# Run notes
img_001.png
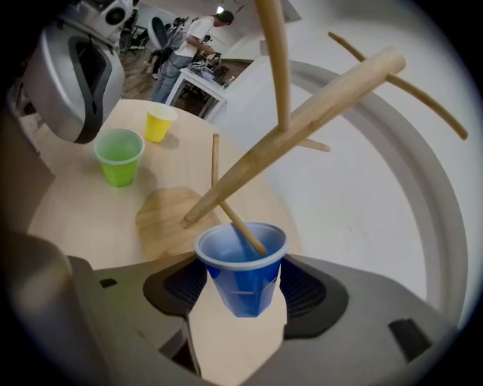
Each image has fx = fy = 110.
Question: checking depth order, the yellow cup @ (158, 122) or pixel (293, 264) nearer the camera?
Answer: pixel (293, 264)

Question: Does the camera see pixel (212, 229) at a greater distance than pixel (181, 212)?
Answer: no

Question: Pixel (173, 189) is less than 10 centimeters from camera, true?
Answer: no

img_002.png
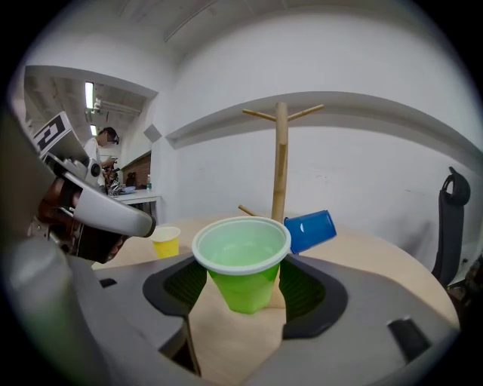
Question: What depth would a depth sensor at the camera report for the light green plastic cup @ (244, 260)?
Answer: roughly 11.2 centimeters

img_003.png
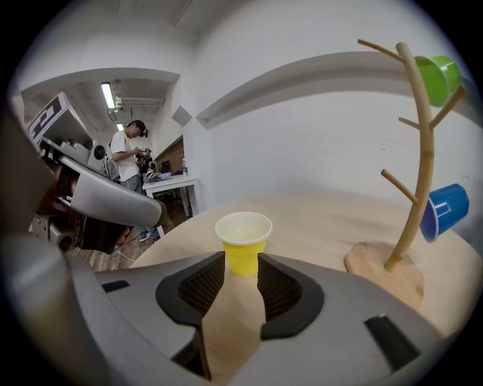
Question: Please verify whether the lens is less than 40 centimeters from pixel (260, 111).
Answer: no

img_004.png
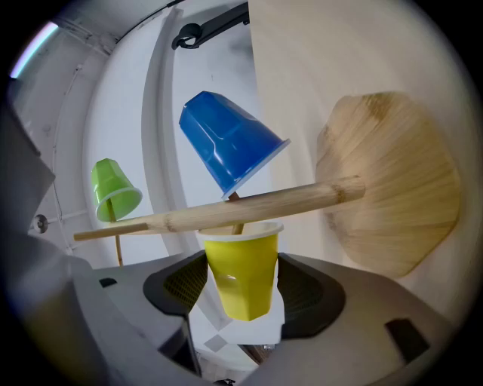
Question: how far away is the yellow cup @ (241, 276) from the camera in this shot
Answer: roughly 7.2 centimeters

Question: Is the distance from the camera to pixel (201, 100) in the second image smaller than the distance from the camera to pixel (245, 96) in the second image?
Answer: no

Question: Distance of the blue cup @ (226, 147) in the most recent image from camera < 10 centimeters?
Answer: yes

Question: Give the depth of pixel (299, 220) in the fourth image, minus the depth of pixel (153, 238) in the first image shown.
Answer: 16.2 centimeters

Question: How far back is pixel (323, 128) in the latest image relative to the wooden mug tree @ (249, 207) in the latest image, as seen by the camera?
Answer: roughly 3.1 centimeters

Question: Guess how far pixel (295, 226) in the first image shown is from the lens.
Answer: roughly 60.5 centimeters

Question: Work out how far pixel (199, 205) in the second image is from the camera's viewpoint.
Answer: roughly 118.4 centimeters

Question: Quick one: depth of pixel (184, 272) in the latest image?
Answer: roughly 6.1 centimeters

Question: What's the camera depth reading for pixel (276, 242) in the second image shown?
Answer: roughly 10.2 centimeters

